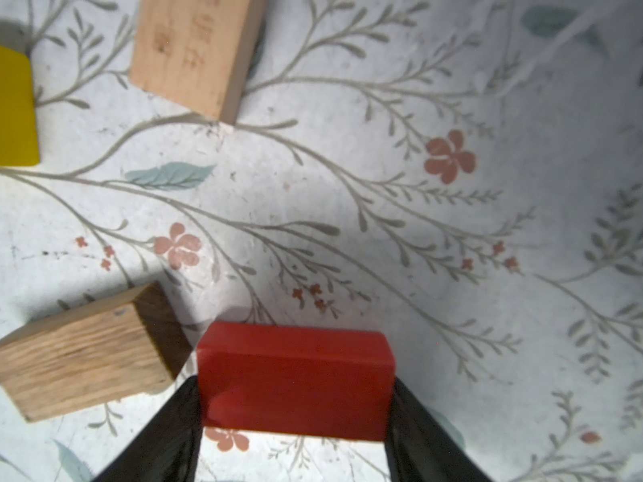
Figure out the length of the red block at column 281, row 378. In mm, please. about 59 mm
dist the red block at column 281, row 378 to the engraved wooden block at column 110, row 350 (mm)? about 53 mm
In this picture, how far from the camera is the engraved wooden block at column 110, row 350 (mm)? about 83 mm
